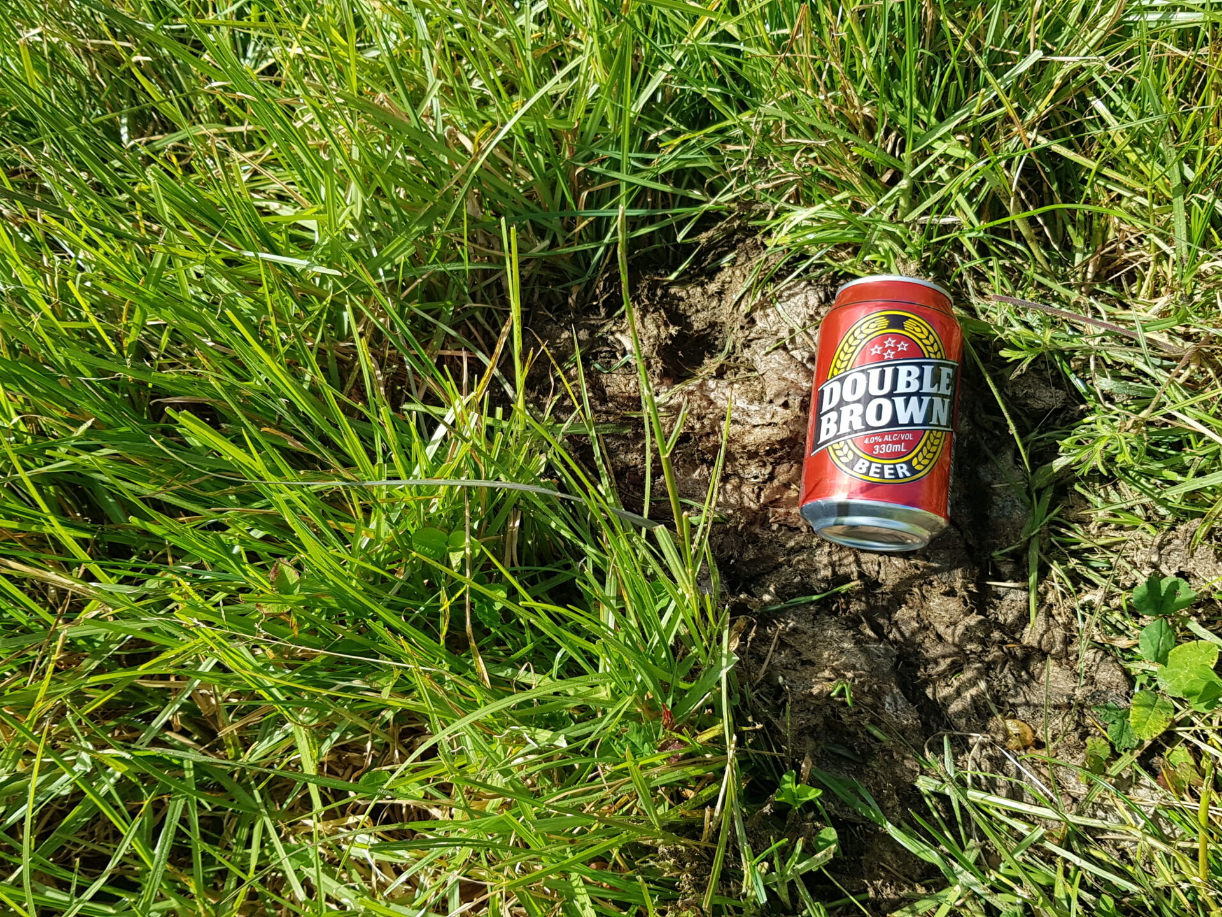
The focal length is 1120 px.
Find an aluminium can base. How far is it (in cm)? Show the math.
Pixel: (872, 524)
Edges: (800, 514), (946, 527)
Size in the image = √((946 − 800)² + (527 − 514)²) = 147 px
True size ≈ 6.3 cm
Distance = focal length × true size ÷ size in the image = 1120 × 6.3 ÷ 147 = 48.0 cm
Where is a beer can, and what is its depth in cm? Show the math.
Pixel: (882, 416)
Edges: (872, 550), (898, 279)
Size in the image = √((898 − 872)² + (550 − 279)²) = 272 px
True size ≈ 11.8 cm
Distance = focal length × true size ÷ size in the image = 1120 × 11.8 ÷ 272 = 48.6 cm
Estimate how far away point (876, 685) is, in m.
0.487
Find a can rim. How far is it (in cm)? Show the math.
Pixel: (903, 279)
Edges: (846, 281), (952, 294)
Size in the image = √((952 − 846)² + (294 − 281)²) = 107 px
True size ≈ 4.8 cm
Distance = focal length × true size ÷ size in the image = 1120 × 4.8 ÷ 107 = 50.2 cm
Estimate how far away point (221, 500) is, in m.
0.491
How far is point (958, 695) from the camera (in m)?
0.492
